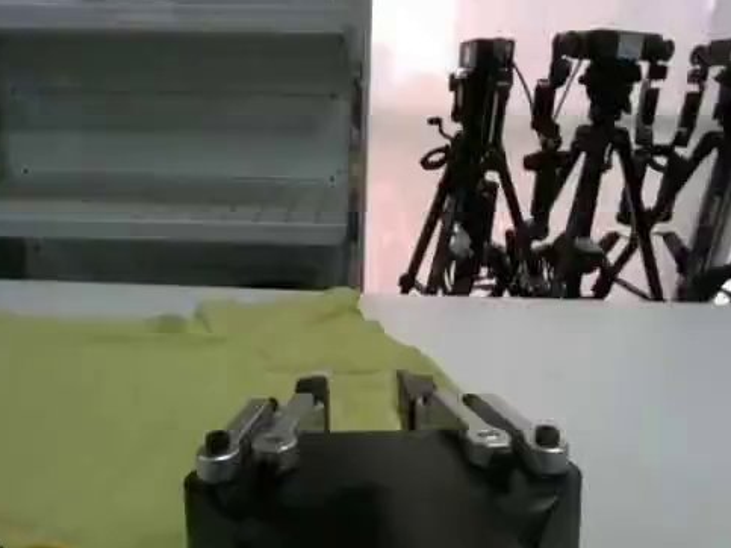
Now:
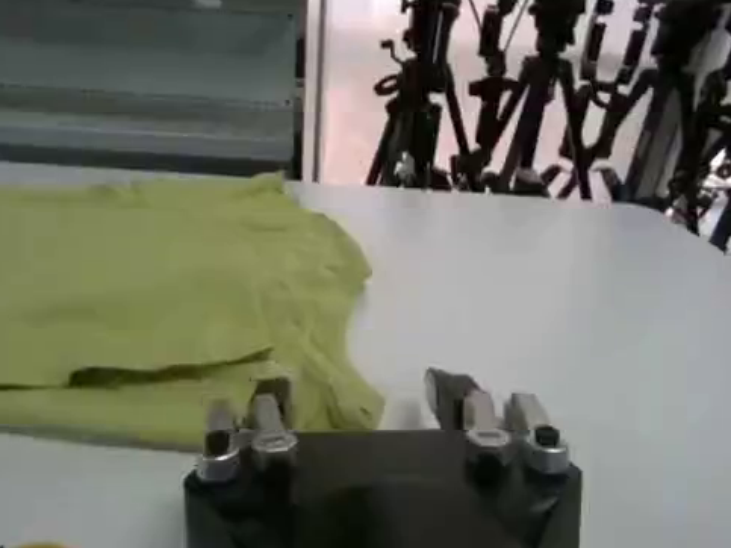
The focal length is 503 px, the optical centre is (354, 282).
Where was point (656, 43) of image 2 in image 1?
[717, 106]
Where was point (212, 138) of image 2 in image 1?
[263, 225]
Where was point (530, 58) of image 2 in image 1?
[583, 127]
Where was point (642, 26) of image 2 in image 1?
[698, 88]
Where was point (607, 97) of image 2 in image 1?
[664, 160]
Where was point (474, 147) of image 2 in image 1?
[528, 219]
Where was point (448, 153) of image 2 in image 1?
[503, 228]
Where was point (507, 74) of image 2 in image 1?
[562, 147]
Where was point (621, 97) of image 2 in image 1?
[679, 160]
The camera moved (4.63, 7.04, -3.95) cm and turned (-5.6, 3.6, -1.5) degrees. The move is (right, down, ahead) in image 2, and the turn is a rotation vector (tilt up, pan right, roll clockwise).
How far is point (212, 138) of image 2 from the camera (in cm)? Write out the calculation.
Match in image 1: (263, 225)
Lens distortion: small
Corrected for the turn = (263, 225) rotated by (5.6, -3.6, 1.5) degrees = (230, 170)
Parallax in y = 170 - 138 = 32 px
Pixels from centre = 170 - 282 = -112 px
Depth = (focal length * move down - pixels from centre * move ahead) / parallax = (503 * 7.04 - (-112) * (-3.95)) / 32 = (3541.12 - 442.4) / 32 = 3098.72 / 32 = 96.8 cm
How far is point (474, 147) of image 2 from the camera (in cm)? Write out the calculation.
Match in image 1: (528, 219)
Lens distortion: small
Corrected for the turn = (528, 219) rotated by (5.6, -3.6, 1.5) degrees = (498, 174)
Parallax in y = 174 - 147 = 27 px
Pixels from centre = 174 - 282 = -108 px
Depth = (focal length * move down - pixels from centre * move ahead) / parallax = (503 * 7.04 - (-108) * (-3.95)) / 27 = (3541.12 - 426.6) / 27 = 3114.52 / 27 = 115.4 cm
